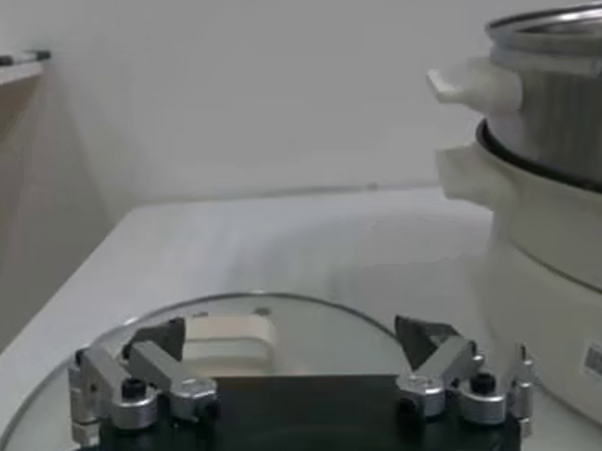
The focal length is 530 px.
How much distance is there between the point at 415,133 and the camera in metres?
0.678

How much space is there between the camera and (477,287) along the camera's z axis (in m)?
0.466

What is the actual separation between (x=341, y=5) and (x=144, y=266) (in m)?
0.381

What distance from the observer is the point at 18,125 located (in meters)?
0.687

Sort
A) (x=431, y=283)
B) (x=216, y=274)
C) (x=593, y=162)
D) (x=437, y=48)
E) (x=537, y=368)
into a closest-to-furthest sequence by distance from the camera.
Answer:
(x=593, y=162)
(x=537, y=368)
(x=431, y=283)
(x=216, y=274)
(x=437, y=48)

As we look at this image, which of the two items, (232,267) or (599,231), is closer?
(599,231)

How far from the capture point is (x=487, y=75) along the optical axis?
1.012ft

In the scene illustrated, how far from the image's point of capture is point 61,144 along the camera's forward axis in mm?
697

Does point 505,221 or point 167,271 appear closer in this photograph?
point 505,221

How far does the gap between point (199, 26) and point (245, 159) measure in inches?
7.01

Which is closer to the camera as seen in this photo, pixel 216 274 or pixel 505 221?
pixel 505 221

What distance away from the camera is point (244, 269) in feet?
1.728

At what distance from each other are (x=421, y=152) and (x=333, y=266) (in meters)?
0.246

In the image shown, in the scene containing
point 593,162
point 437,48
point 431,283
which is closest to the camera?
point 593,162

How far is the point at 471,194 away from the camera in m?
0.334

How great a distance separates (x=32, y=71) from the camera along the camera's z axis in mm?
633

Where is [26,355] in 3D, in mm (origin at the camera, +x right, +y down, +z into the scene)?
(-224, 106, 417)

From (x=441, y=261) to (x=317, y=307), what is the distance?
0.467 ft

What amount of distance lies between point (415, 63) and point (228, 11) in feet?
0.781

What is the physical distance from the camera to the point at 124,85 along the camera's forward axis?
0.667 meters

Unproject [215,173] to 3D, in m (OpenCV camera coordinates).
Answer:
(-0.117, -0.071, 0.707)

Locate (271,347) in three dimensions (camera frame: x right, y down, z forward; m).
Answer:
(-0.018, 0.072, 0.312)

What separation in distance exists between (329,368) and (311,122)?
1.246 feet
